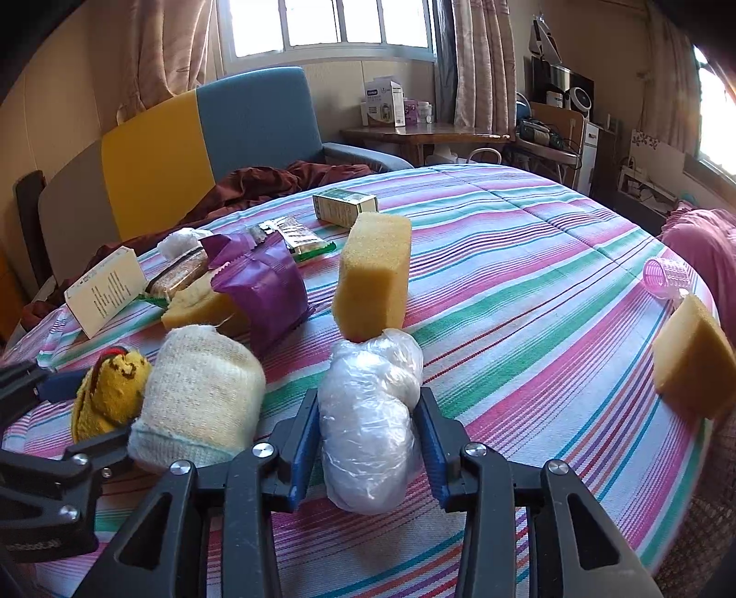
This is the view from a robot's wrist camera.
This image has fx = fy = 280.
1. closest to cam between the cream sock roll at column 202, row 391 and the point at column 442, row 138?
The closer one is the cream sock roll at column 202, row 391.
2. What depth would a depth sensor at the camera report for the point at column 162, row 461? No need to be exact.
About 75 millimetres.
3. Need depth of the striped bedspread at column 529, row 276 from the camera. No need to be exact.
About 193 millimetres.
